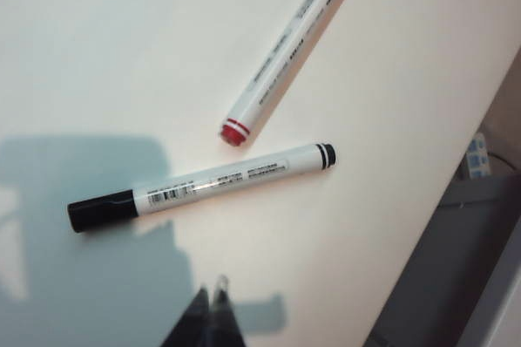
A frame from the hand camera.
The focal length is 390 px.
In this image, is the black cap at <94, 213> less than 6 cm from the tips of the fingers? nope
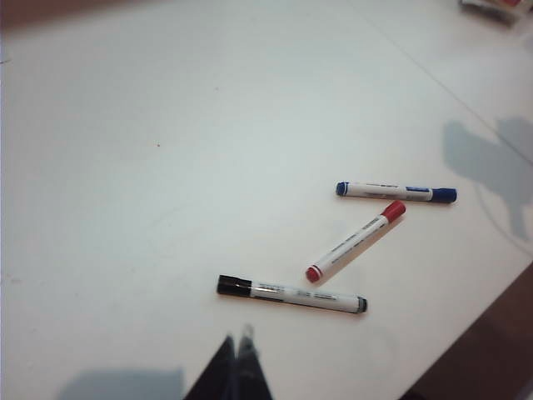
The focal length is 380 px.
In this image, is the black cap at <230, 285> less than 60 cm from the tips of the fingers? yep
